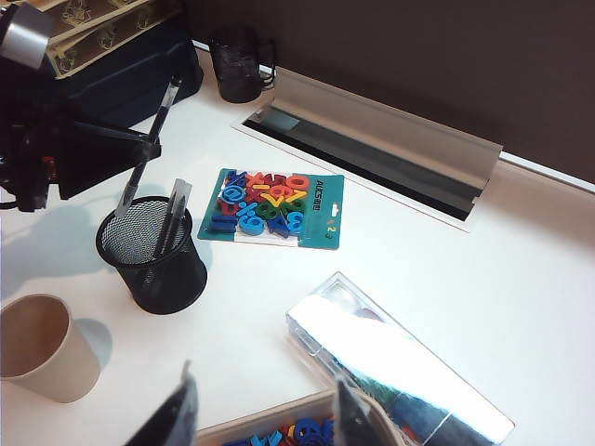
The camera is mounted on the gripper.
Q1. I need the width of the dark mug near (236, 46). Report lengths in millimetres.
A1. around 104 millimetres

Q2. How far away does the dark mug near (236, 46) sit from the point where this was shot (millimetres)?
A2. around 651 millimetres

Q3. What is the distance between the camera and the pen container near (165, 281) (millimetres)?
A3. around 424 millimetres

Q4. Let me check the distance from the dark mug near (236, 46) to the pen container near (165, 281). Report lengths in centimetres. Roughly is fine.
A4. around 40 centimetres

